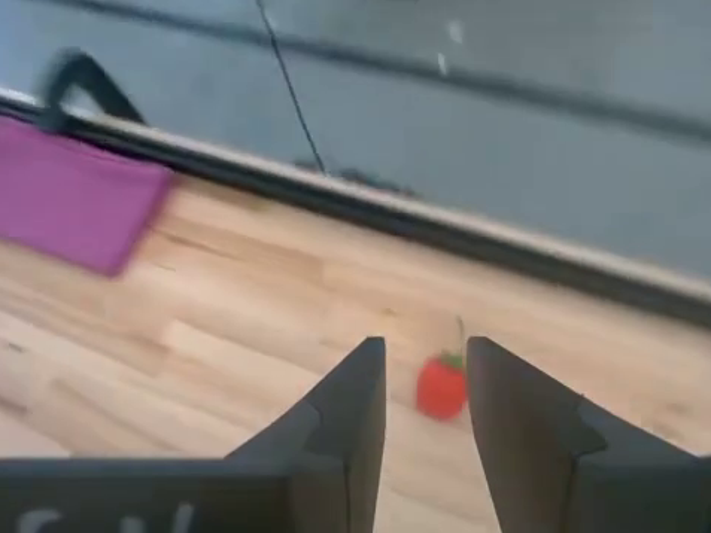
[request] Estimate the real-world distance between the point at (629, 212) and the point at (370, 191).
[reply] A string stretched from the point at (629, 212) to the point at (370, 191) would measure 120.2 cm.
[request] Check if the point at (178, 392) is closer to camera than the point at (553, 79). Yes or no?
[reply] Yes.
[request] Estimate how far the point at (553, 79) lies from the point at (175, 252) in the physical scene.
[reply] The estimated distance from the point at (553, 79) to the point at (175, 252) is 154.7 cm.
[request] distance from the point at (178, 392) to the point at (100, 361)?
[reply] From the point at (178, 392) to the point at (100, 361) it is 7.6 cm.
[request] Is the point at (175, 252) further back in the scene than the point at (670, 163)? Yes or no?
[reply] No.
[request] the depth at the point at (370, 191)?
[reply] The camera is separated from the point at (370, 191) by 42.7 cm.
